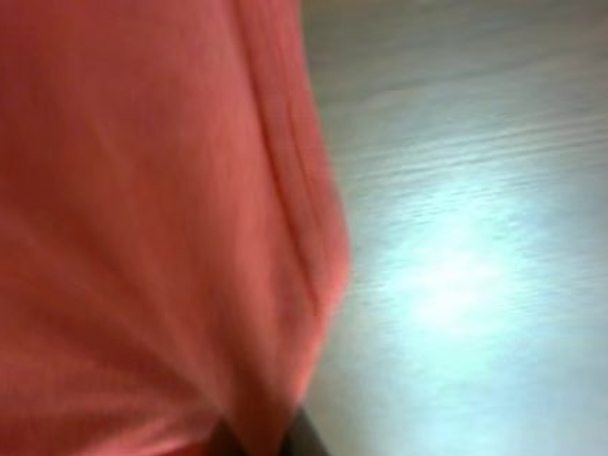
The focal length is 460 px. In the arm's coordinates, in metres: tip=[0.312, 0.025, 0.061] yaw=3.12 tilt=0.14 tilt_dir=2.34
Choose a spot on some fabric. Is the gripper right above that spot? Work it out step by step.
Fabric: pixel (83, 254)
Going straight down, the gripper lands at: (244, 264)
Error right in the image ≈ -0.051 m
Error up in the image ≈ 0.004 m
Image right, in the arm's axes = (cos(yaw), sin(yaw)) = (cos(3.12), sin(3.12)) = (-1.000, 0.022)
Image up, in the arm's axes = (-sin(yaw), cos(yaw)) = (-0.022, -1.000)
Move = error right · image right + error up · image up = -0.051 · (-1.000, 0.022) + 0.004 · (-0.022, -1.000) = (0.051, -0.005) m
New position = tip + move = (0.312, 0.025) + (0.051, -0.005) = (0.363, 0.020) m
Length of the move = √(0.051² + (-0.005)²) = 0.051 m
Lined up (within 0.02 m)? 0.051 ≥ 0.02, so no
